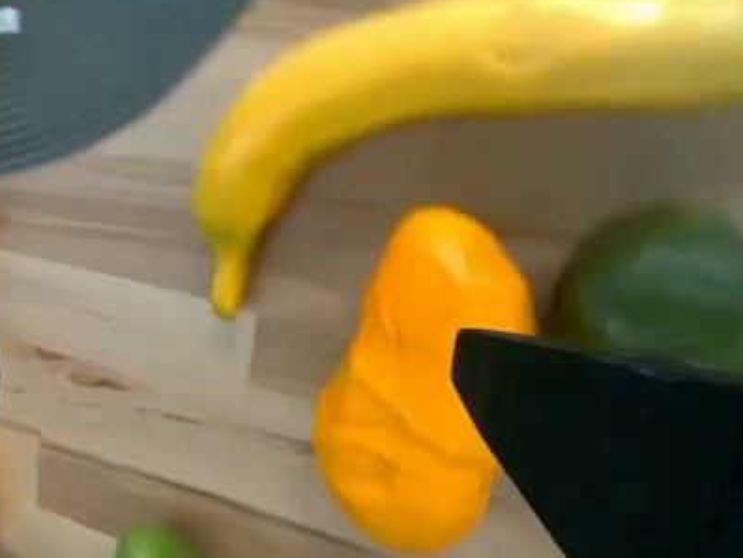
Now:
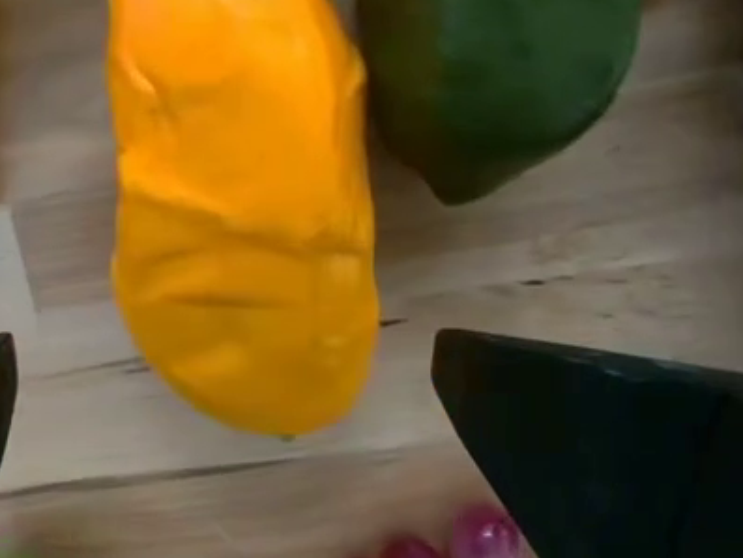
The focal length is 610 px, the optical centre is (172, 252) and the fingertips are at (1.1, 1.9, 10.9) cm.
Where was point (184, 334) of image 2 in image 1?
[352, 464]
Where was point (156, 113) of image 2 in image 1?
[390, 343]
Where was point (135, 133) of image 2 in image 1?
[372, 346]
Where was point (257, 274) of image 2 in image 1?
[414, 458]
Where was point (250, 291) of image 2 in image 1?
[406, 465]
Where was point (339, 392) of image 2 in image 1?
[438, 544]
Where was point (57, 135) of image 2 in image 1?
[306, 284]
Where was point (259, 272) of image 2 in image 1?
[416, 458]
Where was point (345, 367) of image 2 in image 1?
[446, 533]
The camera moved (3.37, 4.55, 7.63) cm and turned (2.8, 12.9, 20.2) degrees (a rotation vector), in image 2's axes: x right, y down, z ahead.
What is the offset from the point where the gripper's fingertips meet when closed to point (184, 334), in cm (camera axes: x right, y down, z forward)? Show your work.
In image 1: (352, 464)
Lens distortion: small
Corrected for the turn = (352, 464) rotated by (-2.8, -12.9, -20.2) degrees = (278, 436)
Disparity in y = 436 - 334 = 102 px
Pixels from centre = 436 - 252 = 184 px
Depth = (focal length × move down - pixels from centre × move ahead) / disparity = (610 × 4.55 - 184 × 7.63) / 102 = (2775.5 - 1403.92) / 102 = 1371.58 / 102 = 13.4 cm
Right of the camera = (x - centre x) × depth / focal length = (184 - 172) × 13.4 / 610 = 0.3 cm
Down from the camera = (y - centre y) × depth / focal length = (334 - 252) × 13.4 / 610 = 1.8 cm
From the fingertips = (right, down, depth) - fingertips = (0.3, 1.8, 13.4) - (1.1, 1.9, 10.9) = (-0.8, -0.1, 2.5) cm
Between the fingers? no
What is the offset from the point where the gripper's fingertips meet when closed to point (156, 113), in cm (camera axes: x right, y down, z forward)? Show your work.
In image 1: (390, 343)
Lens distortion: small
Corrected for the turn = (390, 343) rotated by (-2.8, -12.9, -20.2) degrees = (269, 313)
Disparity in y = 313 - 113 = 200 px
Pixels from centre = 313 - 252 = 61 px
Depth = (focal length × move down - pixels from centre × move ahead) / disparity = (610 × 4.55 - 61 × 7.63) / 200 = (2775.5 - 465.43) / 200 = 2310.07 / 200 = 11.6 cm
Right of the camera = (x - centre x) × depth / focal length = (156 - 172) × 11.6 / 610 = -0.3 cm
Down from the camera = (y - centre y) × depth / focal length = (113 - 252) × 11.6 / 610 = -2.6 cm
From the fingertips = (right, down, depth) - fingertips = (-0.3, -2.6, 11.6) - (1.1, 1.9, 10.9) = (-1.4, -4.5, 0.7) cm
Between the fingers? no
